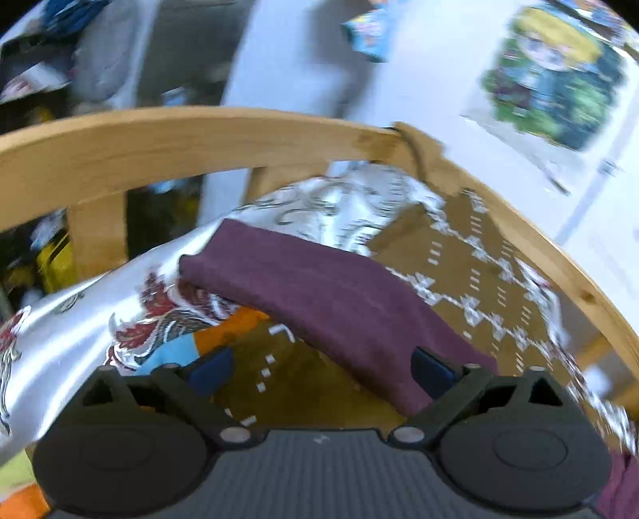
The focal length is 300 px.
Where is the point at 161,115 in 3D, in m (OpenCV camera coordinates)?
(-0.107, -0.107, 0.154)

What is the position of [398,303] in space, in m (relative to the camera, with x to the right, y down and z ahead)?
(0.062, 0.021, 0.239)

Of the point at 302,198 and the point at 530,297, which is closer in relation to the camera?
the point at 302,198

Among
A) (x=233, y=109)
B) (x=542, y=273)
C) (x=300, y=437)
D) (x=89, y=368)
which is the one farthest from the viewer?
(x=542, y=273)

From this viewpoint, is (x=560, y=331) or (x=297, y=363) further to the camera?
(x=560, y=331)

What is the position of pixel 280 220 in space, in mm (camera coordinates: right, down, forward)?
(-38, -52, 264)

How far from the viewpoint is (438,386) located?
114mm

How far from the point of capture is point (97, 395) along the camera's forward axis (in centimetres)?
7.0

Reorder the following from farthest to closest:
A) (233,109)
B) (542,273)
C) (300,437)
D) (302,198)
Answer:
(542,273) > (302,198) > (233,109) > (300,437)

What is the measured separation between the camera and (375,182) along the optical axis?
0.368 metres

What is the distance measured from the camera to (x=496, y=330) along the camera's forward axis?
322 mm

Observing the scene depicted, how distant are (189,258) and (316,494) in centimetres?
18.3

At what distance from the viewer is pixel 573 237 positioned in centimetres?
41.1

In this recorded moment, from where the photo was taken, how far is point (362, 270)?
0.237 meters

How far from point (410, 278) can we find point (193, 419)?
0.232 meters

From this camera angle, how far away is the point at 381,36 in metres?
0.375

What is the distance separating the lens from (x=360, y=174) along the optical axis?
0.375m

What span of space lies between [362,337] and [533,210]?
0.472 meters

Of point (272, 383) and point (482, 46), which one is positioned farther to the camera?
point (482, 46)

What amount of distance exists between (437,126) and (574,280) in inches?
15.35

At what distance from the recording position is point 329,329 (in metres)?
0.191

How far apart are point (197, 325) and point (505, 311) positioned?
0.362 meters

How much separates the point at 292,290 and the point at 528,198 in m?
0.500
